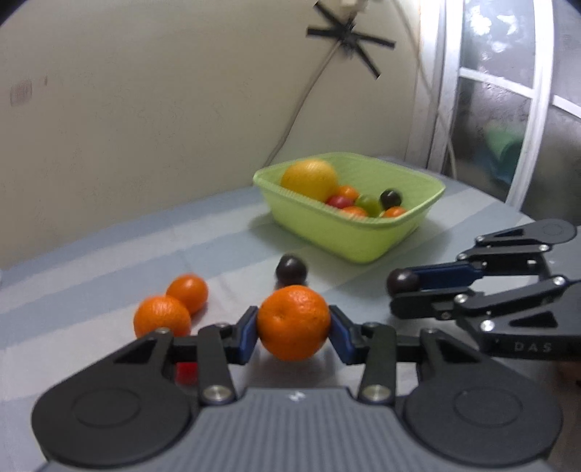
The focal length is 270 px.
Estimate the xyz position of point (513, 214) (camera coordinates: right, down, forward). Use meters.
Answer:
(0.384, -0.062, 0.362)

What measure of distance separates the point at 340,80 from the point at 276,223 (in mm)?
312

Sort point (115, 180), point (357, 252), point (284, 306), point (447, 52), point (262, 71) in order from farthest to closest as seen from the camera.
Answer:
point (447, 52) → point (262, 71) → point (115, 180) → point (357, 252) → point (284, 306)

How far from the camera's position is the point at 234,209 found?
0.341m

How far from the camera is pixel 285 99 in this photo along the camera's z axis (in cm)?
37.9

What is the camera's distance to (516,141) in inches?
16.54

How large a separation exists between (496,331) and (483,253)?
75 millimetres

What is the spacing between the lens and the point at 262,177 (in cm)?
29.4

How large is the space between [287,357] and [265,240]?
16.1 centimetres

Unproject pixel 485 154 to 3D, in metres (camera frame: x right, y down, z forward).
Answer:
(0.456, -0.229, 0.505)

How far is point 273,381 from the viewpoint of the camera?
14.9cm

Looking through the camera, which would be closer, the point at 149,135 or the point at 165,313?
the point at 165,313

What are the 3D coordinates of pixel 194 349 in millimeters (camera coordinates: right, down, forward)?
(-38, 37, 91)

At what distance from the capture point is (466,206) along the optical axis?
36.4 cm

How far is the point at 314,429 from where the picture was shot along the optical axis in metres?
0.046

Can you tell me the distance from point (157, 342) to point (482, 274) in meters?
0.192

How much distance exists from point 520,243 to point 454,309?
8.4 cm

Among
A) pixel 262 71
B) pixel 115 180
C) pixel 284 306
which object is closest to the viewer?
pixel 284 306

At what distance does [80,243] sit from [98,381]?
323 mm

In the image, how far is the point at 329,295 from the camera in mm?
211

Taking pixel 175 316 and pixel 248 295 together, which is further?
pixel 248 295

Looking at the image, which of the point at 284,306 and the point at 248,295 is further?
the point at 248,295

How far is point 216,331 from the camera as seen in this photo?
4.05 inches
